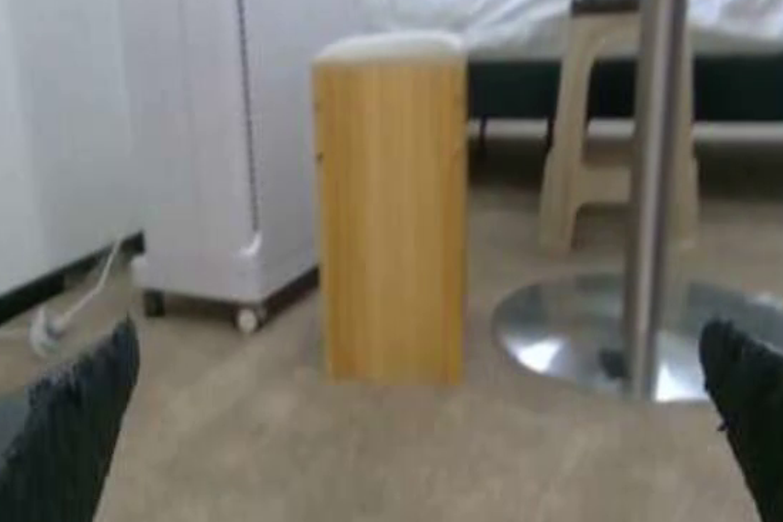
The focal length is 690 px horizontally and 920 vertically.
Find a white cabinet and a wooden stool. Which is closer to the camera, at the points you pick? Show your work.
White cabinet: at (232, 53), depth ≈ 125.0 cm
Wooden stool: at (390, 201), depth ≈ 110.2 cm
Compare the depths: 110.2 < 125.0
Closer to the camera: wooden stool
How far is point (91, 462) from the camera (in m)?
0.109
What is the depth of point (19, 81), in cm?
152.9
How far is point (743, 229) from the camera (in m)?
1.840
